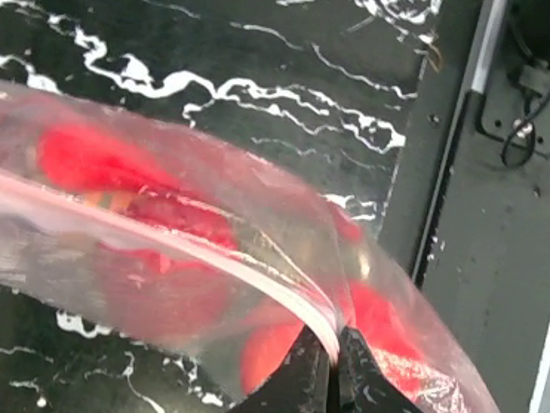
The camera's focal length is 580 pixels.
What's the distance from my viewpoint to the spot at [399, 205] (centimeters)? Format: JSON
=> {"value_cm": 44.7}
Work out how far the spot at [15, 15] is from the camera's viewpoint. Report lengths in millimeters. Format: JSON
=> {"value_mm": 415}
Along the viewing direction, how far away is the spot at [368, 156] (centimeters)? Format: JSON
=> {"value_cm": 44.3}
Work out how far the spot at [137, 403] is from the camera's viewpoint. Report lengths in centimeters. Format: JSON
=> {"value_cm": 40.2}
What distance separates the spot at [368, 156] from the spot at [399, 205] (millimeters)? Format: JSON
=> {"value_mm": 45}
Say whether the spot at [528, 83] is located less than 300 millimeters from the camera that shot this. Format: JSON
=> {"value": false}
